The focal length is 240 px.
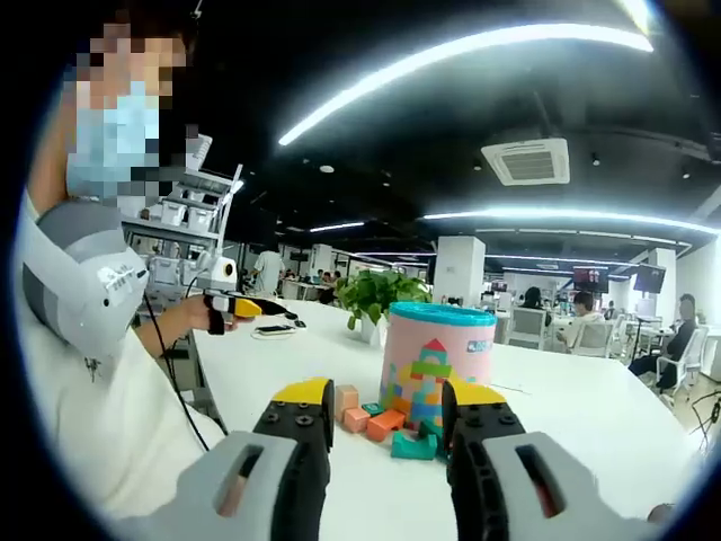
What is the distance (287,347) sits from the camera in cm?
68.7

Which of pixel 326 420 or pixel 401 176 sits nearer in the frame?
pixel 326 420

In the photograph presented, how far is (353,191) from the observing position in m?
4.16

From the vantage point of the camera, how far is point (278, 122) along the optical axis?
2.32m

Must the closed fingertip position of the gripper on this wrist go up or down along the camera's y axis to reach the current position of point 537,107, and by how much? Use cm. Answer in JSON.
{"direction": "up", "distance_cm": 162.5}

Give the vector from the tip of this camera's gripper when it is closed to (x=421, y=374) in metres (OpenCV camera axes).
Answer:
(0.054, 0.098, 0.206)

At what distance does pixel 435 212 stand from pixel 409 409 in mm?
4588

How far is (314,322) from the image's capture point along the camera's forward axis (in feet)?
3.81

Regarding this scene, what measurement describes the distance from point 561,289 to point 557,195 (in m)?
2.95

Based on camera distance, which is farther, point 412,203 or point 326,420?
point 412,203

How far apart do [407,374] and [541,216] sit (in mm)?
4694

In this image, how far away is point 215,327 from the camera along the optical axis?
0.36m

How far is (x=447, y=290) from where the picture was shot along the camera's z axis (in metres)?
5.73

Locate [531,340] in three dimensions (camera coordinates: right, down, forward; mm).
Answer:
(1736, 758, 2216)

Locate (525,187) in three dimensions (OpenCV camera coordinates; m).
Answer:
(2.168, -1.286, 2.838)

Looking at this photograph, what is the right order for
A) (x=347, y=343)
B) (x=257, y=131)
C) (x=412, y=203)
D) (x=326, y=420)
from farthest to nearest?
(x=412, y=203) > (x=257, y=131) > (x=347, y=343) > (x=326, y=420)

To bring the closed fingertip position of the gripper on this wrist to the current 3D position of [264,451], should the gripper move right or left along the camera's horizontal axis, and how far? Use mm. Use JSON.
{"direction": "left", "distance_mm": 44}

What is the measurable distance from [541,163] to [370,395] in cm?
274.5

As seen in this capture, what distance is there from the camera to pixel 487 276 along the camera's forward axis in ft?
18.74

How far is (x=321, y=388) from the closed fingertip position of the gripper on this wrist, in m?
0.05

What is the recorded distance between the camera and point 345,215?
214.15 inches

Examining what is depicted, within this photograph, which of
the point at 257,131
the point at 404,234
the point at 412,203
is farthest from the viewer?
the point at 404,234

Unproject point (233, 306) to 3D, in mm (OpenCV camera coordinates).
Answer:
(-240, 52, 335)

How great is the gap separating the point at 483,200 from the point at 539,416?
3.90 metres

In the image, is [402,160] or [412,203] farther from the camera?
[412,203]

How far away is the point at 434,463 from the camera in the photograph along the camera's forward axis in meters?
0.24

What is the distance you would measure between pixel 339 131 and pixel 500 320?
3294 millimetres
